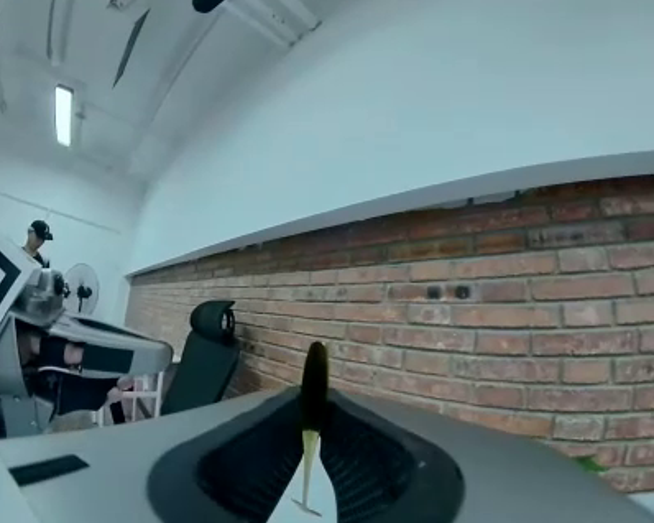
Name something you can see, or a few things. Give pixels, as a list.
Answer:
- spoon (314, 377)

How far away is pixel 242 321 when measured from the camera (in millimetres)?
1085

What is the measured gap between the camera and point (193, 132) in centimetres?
227.3

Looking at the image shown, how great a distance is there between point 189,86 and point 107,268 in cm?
281.0

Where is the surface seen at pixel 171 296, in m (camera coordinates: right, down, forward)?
(-1.246, 0.281, 1.786)

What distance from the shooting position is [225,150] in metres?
1.41

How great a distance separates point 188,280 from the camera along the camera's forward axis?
1.63 metres

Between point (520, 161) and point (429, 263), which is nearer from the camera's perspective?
point (520, 161)

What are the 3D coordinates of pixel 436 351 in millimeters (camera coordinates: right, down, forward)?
(267, 217, 560)

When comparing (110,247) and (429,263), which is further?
(110,247)

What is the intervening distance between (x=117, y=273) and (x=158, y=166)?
1.70m

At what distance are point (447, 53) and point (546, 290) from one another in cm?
70.0

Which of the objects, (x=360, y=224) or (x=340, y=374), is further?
(x=360, y=224)

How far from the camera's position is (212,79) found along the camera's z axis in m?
1.81

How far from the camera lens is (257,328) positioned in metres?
1.00

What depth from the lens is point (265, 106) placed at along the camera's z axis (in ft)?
4.05

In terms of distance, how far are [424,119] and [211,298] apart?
4.353ft

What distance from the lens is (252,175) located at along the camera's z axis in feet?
3.54
